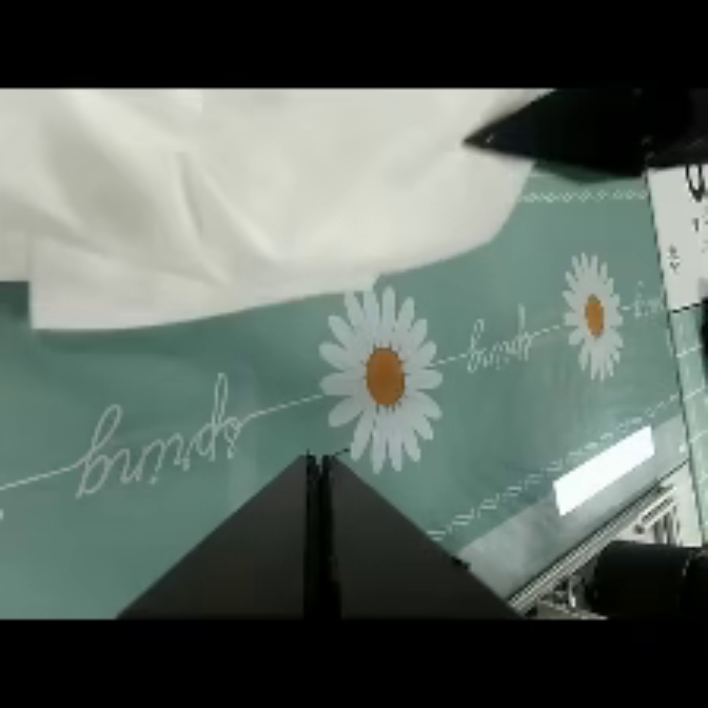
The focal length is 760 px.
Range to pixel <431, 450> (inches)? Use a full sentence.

Pixel <431, 450> sits 20.2 in from the camera.

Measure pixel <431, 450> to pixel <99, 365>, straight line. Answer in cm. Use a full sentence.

A string stretched from pixel <431, 450> to pixel <99, 365> would measure 24.9 cm.

